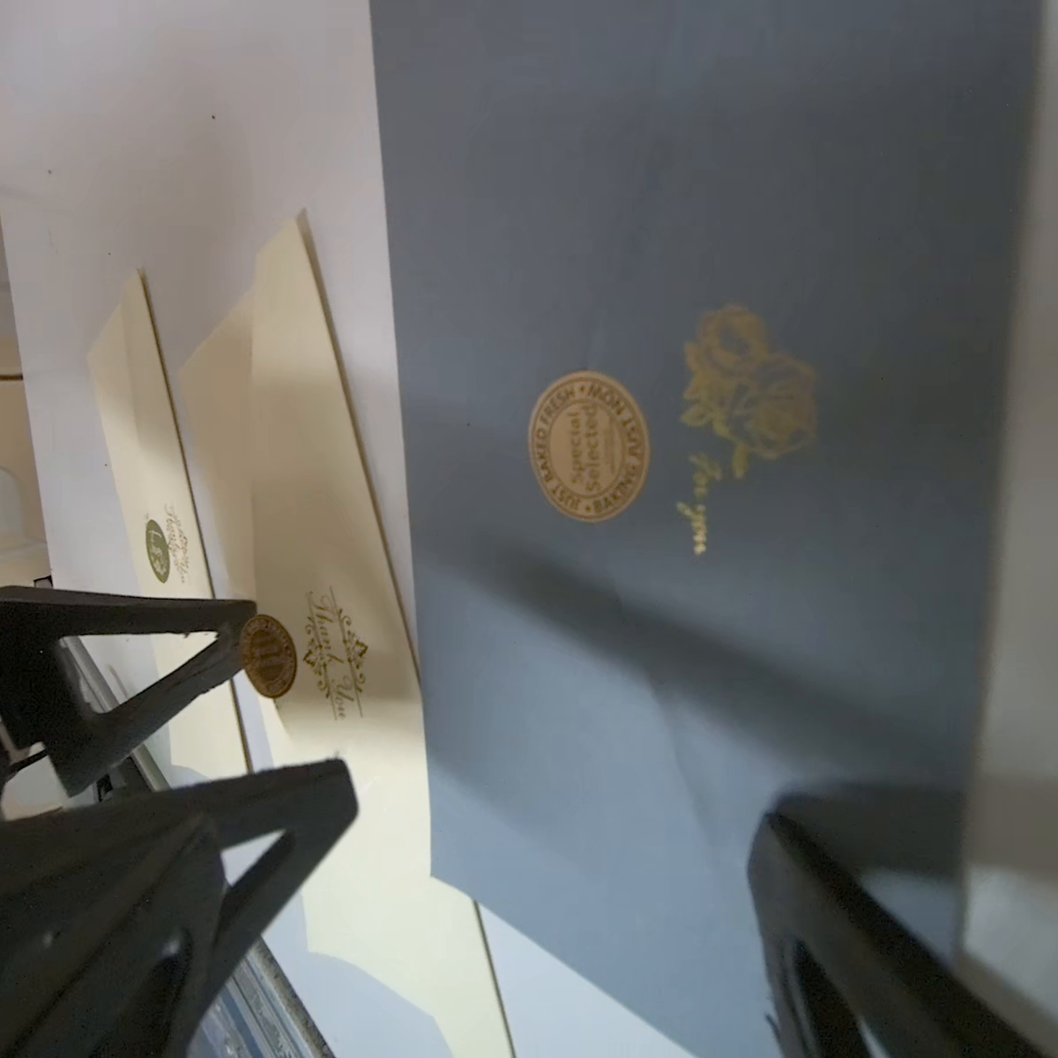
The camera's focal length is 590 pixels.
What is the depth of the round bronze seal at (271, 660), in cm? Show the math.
Real span ≈ 2.9 cm
Edge pixels: (249, 619), (287, 690)
Span in the image = √((287 − 249)² + (690 − 619)²) = 81 px
Depth = focal length × real span / span in the image = 590 × 2.9 / 81 = 21.1 cm
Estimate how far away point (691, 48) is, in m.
0.086
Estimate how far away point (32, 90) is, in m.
0.332
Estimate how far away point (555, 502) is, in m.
0.116
